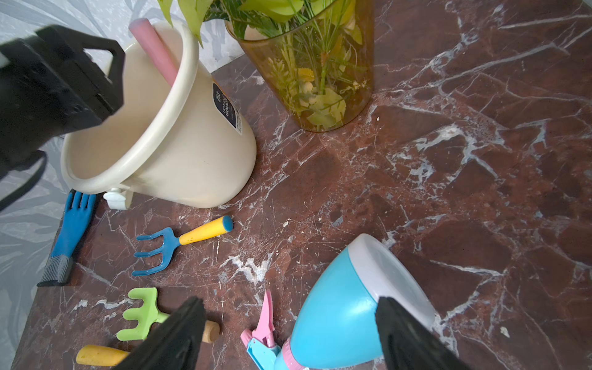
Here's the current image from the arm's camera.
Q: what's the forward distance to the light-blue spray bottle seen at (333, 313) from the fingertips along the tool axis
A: 2.1 in
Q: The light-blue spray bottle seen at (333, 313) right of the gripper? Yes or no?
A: Yes
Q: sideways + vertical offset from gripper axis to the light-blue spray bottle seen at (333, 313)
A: Right: 1.5 in, down: 3.3 in
